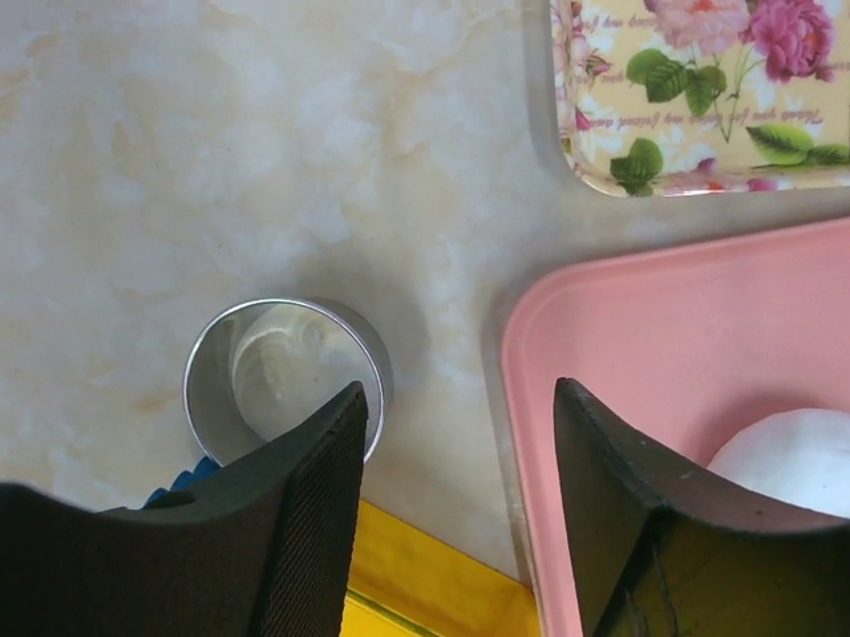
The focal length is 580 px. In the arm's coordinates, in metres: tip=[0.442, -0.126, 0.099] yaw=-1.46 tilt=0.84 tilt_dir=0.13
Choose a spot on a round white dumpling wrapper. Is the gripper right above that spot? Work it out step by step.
Round white dumpling wrapper: pixel (808, 457)
Going straight down, the gripper lands at: (468, 361)
Error right in the image ≈ 0.116 m
Error up in the image ≈ -0.030 m
Image right, in the arm's axes = (cos(yaw), sin(yaw)) = (cos(-1.46), sin(-1.46)) = (0.111, -0.994)
Image up, in the arm's axes = (-sin(yaw), cos(yaw)) = (0.994, 0.111)
Move = error right × image right + error up × image up = 0.116 × (0.111, -0.994) + (-0.030) × (0.994, 0.111) = (-0.017, -0.119) m
Goal = tip + move = (0.442, -0.126) + (-0.017, -0.119) = (0.425, -0.245) m
Distance to move = √((-0.017)² + (-0.119)²) = 0.120 m
Lined up (within 0.02 m)? 0.120 ≥ 0.02, so no
